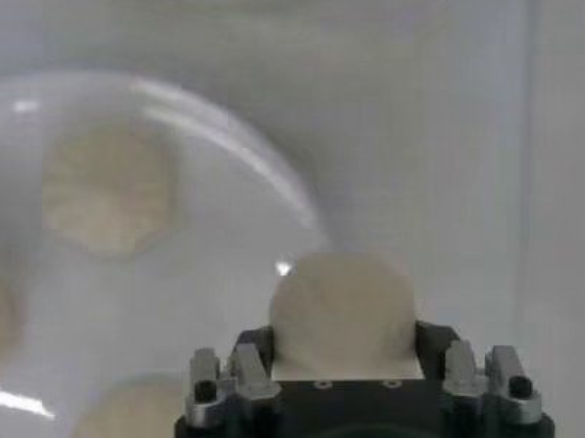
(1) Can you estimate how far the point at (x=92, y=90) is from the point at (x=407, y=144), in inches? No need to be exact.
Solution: 10 inches
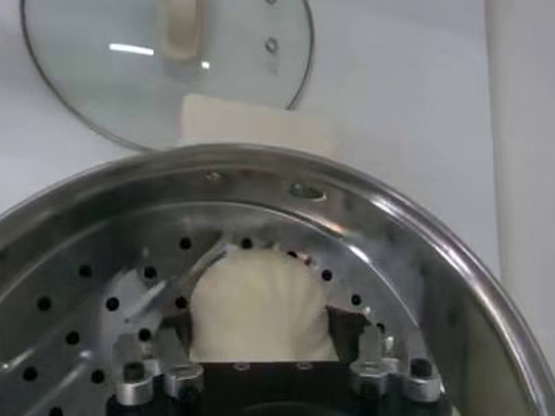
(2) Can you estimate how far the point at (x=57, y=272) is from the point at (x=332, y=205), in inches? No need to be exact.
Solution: 6 inches
